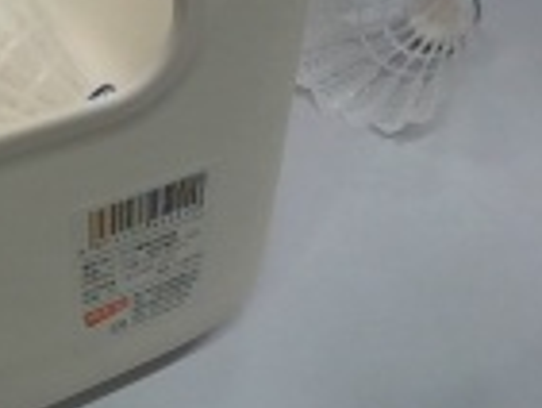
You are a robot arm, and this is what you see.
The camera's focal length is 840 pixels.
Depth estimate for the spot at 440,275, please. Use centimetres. 23.1 centimetres.
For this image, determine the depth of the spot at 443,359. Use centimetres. 21.1 centimetres.
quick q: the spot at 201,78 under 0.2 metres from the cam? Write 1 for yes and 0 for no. 1
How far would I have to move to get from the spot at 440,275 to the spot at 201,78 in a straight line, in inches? 4.2 inches.
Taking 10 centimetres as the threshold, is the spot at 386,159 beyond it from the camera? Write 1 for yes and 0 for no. 1
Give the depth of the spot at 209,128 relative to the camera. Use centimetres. 16.0 centimetres.
